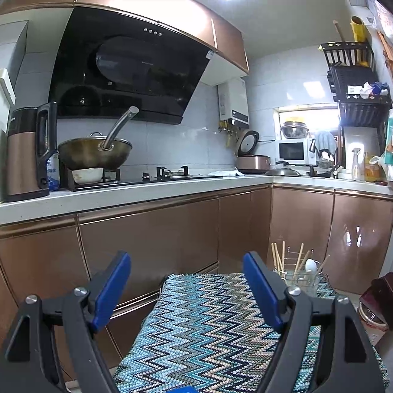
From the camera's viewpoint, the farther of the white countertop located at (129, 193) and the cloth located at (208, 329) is the white countertop.
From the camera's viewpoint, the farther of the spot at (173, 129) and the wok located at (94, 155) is the spot at (173, 129).
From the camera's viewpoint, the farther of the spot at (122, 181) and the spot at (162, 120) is the spot at (162, 120).
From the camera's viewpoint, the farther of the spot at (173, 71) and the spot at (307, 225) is the spot at (307, 225).
